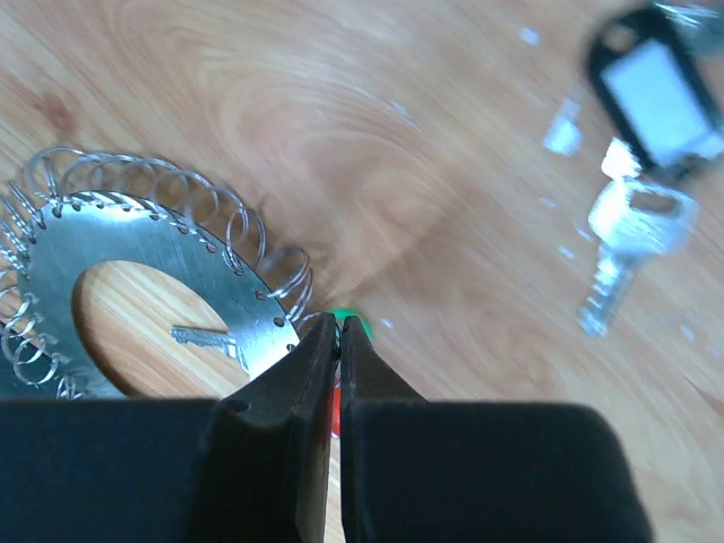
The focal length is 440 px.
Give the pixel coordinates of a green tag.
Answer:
(362, 319)

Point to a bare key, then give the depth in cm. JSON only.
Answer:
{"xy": [209, 339], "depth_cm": 18.7}

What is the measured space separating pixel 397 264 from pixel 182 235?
0.08 meters

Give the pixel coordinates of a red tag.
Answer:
[335, 412]

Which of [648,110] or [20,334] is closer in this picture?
[648,110]

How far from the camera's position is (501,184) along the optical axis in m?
0.14

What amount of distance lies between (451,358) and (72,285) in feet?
0.53

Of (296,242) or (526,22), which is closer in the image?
(526,22)

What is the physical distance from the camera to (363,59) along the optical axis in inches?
5.13

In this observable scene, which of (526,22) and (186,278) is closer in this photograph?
(526,22)

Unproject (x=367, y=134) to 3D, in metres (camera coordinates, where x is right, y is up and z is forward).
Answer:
(0.003, 0.042, 0.139)

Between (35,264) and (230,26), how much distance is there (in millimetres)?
133

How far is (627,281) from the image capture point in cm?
14.1

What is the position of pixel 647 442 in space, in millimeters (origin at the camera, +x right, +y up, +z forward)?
(109, -66, 164)

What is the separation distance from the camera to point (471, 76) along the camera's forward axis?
0.13 metres

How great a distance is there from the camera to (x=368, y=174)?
0.473 feet

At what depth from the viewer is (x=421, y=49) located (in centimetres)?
12.6

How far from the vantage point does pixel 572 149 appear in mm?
129

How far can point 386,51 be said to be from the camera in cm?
12.8
